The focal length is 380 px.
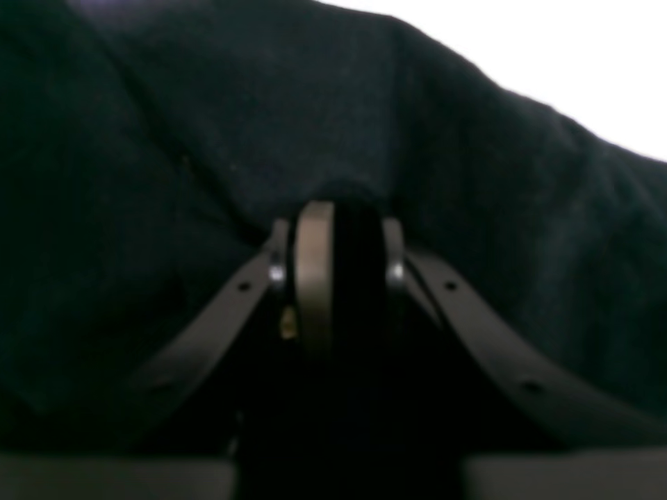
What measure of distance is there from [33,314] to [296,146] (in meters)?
0.09

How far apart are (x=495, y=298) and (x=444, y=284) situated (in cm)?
3.2

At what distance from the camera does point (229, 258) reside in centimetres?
11.3

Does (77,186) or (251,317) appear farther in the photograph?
(77,186)

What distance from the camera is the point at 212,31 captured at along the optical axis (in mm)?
121

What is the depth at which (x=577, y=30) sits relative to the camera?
0.441 ft

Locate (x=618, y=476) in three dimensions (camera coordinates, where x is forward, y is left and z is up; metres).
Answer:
(0.036, -0.028, -0.022)

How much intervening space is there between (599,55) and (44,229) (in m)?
0.19

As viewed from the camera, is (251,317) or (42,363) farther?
(42,363)

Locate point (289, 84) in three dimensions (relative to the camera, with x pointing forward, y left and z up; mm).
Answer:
(118, 13, 51)

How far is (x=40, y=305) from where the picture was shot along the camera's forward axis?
11.0 cm

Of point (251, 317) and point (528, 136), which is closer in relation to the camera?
point (251, 317)

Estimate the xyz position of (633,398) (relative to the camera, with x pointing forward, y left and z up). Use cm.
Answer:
(10.1, -8.3, -4.1)

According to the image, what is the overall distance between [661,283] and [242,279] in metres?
0.12

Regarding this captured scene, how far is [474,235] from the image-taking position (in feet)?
0.36

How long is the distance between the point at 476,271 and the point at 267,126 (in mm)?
76

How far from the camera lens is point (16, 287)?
112 millimetres

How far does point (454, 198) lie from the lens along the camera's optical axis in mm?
112

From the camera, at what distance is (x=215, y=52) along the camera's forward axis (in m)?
0.12

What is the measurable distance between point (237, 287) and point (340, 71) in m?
0.07

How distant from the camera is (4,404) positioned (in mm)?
109
